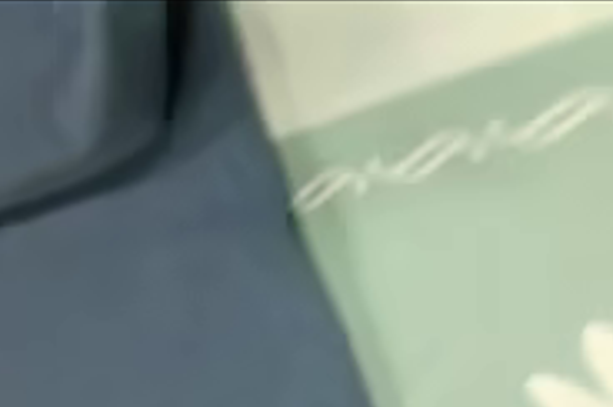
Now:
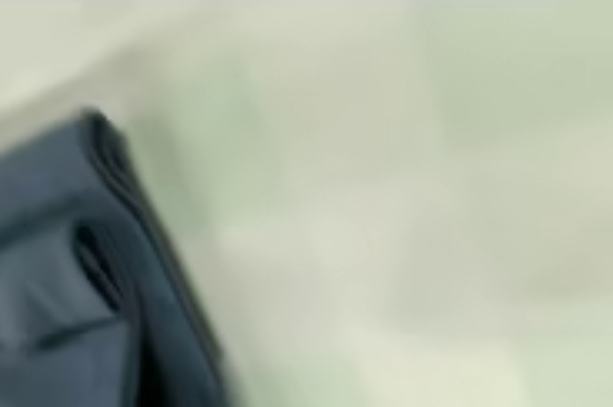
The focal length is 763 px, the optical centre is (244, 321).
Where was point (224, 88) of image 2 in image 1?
out of view
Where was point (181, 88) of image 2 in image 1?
out of view
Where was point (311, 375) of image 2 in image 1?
out of view
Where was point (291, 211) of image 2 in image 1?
out of view
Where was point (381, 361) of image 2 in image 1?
out of view
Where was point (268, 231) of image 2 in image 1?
out of view
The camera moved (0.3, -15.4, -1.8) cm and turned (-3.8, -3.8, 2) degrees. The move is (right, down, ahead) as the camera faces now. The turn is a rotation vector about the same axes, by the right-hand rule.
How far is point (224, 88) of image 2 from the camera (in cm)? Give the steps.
Same point in image 1: out of view, so can't triangulate
Estimated depth ≈ 19.5 cm
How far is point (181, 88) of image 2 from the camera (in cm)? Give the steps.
Same point in image 1: out of view, so can't triangulate
Estimated depth ≈ 20.2 cm
